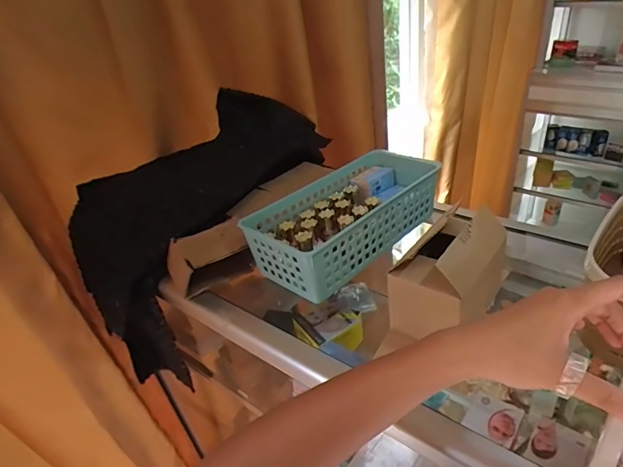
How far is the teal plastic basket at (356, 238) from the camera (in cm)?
58.4
